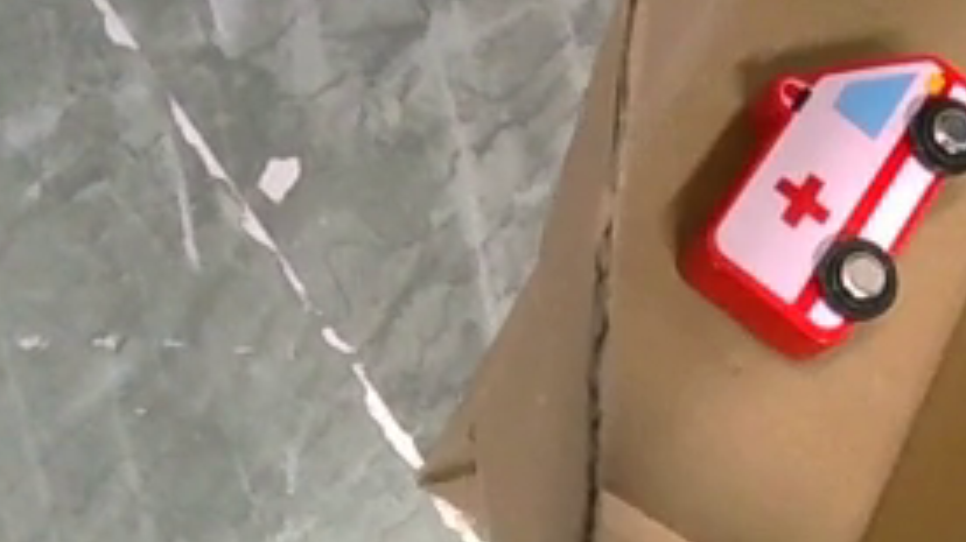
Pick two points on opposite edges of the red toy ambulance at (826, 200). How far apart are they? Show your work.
Actual size ≈ 6.7 cm
Opposite edges: (749, 328), (914, 57)
Size in pixels = √((914 - 749)² + (328 - 57)²) = 317 px
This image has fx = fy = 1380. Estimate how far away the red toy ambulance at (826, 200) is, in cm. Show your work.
Distance from the camera = focal length · actual size / size in pixels = 1380 · 6.7 / 317 = 29.2 cm
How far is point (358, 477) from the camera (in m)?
0.253
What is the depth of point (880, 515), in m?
0.291
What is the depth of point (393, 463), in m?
0.256
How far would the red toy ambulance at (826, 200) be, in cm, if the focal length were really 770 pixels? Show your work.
Distance from the camera = focal length · actual size / size in pixels = 770 · 6.7 / 317 = 16.3 cm
